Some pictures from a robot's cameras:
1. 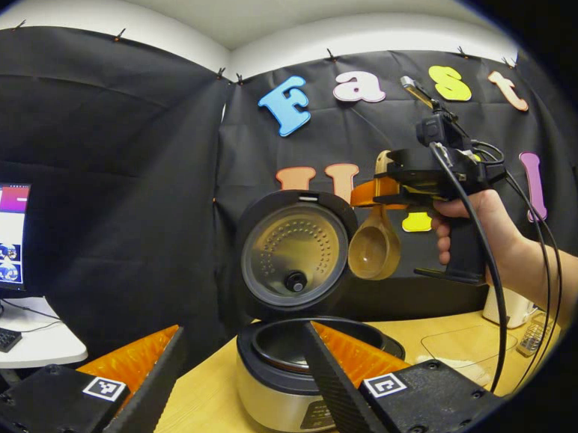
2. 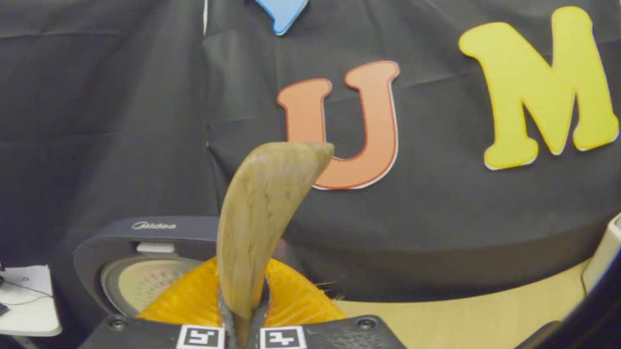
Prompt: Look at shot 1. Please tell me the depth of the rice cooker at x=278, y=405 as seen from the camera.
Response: 188 mm or so.

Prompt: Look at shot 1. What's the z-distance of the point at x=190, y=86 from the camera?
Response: That's 885 mm.

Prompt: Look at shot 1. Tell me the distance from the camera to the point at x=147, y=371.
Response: The camera is 69 mm from the point at x=147, y=371.

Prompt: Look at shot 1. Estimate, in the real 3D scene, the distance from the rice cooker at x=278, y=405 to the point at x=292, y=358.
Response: 139 mm or so.

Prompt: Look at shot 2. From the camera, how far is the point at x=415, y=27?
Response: 536 mm from the camera.

